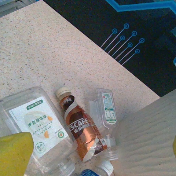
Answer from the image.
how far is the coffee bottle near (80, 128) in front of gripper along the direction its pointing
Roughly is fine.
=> 14 centimeters or so.
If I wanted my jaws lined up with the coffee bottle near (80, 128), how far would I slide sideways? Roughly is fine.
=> Should be 4 centimeters left.
